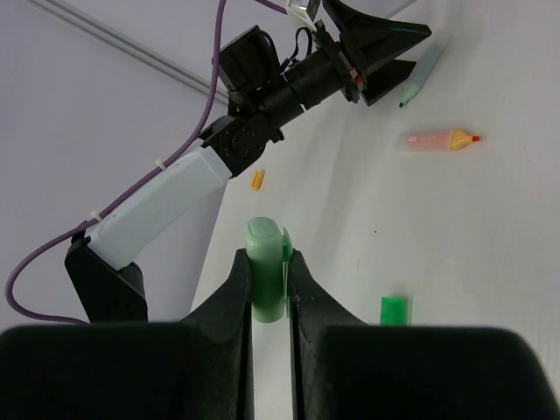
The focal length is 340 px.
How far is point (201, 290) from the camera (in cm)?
81.3
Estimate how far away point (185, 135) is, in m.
0.914
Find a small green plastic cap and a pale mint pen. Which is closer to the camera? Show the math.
Small green plastic cap: pixel (394, 306), depth ≈ 34.9 cm
Pale mint pen: pixel (416, 79), depth ≈ 43.5 cm
Comparison: 34.9 < 43.5
Closer to the camera: small green plastic cap
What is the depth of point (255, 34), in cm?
37.6
